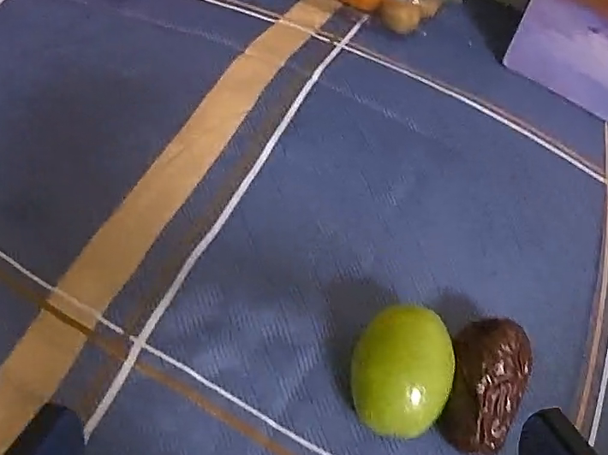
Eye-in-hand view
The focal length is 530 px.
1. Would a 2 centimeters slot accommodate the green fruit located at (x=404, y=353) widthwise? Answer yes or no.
No
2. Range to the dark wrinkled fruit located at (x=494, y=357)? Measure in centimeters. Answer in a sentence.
Seen from the camera, the dark wrinkled fruit located at (x=494, y=357) lies at a depth of 19.3 centimeters.
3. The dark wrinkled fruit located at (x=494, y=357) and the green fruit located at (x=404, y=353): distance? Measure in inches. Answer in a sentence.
Measured point to point, the dark wrinkled fruit located at (x=494, y=357) and the green fruit located at (x=404, y=353) are 1.6 inches apart.
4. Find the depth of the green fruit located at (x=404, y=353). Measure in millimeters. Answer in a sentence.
The depth of the green fruit located at (x=404, y=353) is 185 millimeters.
